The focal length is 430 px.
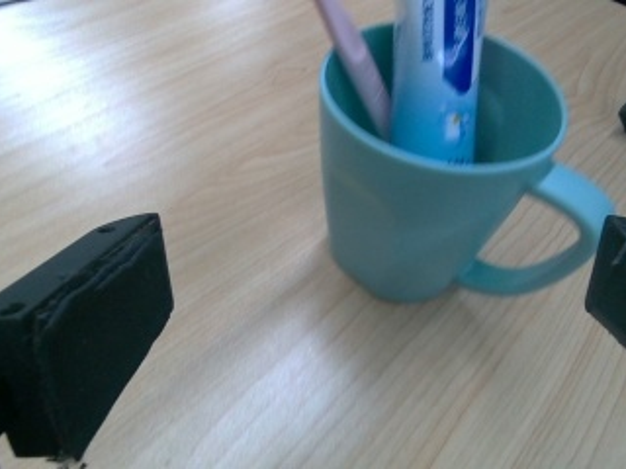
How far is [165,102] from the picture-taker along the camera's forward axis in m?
0.294

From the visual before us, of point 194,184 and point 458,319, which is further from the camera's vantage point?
point 194,184

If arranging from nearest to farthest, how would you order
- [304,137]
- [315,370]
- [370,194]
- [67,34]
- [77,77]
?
[370,194] < [315,370] < [304,137] < [77,77] < [67,34]

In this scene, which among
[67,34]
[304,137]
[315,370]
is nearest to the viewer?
[315,370]

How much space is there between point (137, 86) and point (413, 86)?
0.226 metres

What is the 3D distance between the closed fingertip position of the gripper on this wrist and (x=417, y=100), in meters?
0.065

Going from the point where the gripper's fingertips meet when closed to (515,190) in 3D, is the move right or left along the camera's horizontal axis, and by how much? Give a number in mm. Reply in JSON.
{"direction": "right", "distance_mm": 46}

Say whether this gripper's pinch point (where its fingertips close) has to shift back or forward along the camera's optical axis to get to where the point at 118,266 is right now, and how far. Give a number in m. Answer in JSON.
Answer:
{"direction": "back", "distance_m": 0.033}

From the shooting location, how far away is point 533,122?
0.158 meters

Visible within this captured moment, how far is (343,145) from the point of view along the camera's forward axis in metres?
0.139

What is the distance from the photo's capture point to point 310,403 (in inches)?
7.09

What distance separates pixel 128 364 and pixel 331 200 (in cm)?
10.8

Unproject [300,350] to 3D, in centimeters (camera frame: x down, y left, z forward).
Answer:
(5.3, 0.5, 19.4)

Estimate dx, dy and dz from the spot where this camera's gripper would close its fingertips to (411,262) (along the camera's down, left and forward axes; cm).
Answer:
(1.0, -2.0, 6.0)

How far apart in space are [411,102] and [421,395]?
123mm

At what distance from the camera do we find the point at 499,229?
234 mm

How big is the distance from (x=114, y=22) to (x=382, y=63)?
0.274 metres

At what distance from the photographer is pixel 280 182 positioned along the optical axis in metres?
0.253

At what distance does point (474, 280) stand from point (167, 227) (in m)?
0.159

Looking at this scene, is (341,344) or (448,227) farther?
(341,344)

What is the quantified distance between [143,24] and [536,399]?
37.6cm

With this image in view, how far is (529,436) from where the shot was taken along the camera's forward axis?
6.73 inches

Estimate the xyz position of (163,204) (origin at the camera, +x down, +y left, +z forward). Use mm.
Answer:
(-17, 82, 242)

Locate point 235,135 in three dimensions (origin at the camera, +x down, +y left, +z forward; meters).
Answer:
(-0.063, 0.048, 0.276)

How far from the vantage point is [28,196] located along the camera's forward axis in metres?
0.245

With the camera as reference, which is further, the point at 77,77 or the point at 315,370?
the point at 77,77

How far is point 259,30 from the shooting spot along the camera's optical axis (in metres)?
0.351
